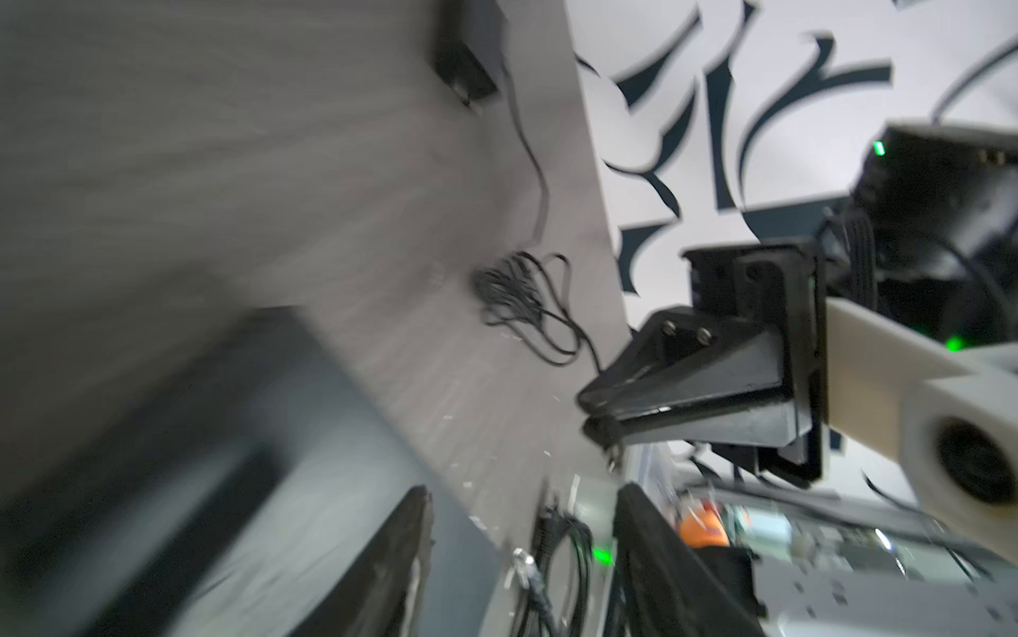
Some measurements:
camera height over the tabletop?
130 millimeters
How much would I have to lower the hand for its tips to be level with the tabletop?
80 millimeters
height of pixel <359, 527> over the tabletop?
25 millimeters
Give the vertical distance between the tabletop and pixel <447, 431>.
0 millimeters
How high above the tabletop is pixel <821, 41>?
233 millimeters
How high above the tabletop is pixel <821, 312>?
164 millimeters
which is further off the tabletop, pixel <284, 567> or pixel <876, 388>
pixel <876, 388>
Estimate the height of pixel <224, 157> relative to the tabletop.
0 millimeters
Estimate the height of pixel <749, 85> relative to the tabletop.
169 millimeters
